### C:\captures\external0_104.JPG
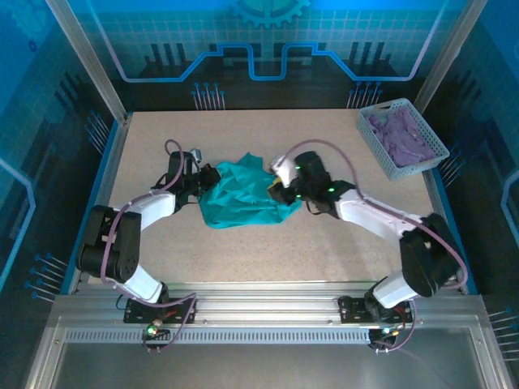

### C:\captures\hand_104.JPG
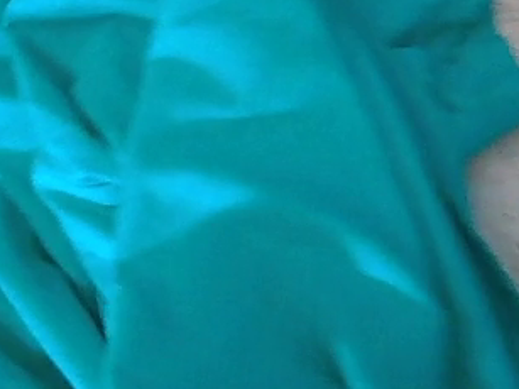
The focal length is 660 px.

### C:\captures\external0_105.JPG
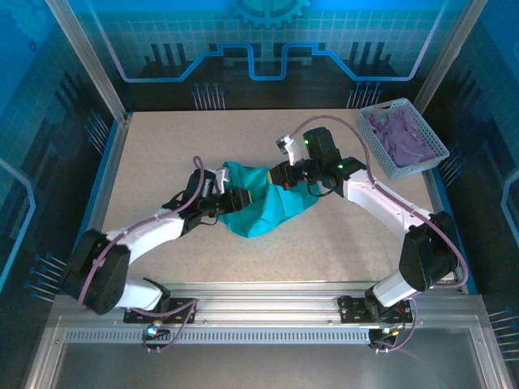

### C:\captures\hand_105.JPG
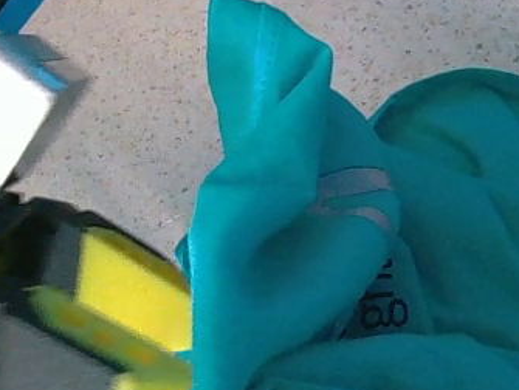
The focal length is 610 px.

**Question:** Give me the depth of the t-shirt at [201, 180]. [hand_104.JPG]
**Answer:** It's roughly 190 millimeters from the lens.

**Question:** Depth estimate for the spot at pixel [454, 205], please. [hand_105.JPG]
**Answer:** Estimated at 281 millimeters.

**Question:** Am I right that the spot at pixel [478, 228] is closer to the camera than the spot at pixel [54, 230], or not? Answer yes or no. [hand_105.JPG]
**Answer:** no

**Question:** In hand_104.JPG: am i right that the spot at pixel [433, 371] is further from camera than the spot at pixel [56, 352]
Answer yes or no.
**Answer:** no

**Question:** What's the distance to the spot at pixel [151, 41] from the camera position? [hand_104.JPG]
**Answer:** 207 millimeters from the camera.

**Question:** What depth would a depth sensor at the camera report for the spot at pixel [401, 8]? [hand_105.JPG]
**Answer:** It's 376 millimeters away.

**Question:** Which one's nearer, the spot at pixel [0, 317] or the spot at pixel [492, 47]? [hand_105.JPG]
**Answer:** Pretty sure it's the spot at pixel [0, 317].

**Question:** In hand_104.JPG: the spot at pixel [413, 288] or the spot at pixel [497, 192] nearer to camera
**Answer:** Going with the spot at pixel [413, 288].

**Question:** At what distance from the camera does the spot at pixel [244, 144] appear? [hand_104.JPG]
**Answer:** That's 193 millimeters.

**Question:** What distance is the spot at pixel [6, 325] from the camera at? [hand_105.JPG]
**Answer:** Estimated at 151 millimeters.

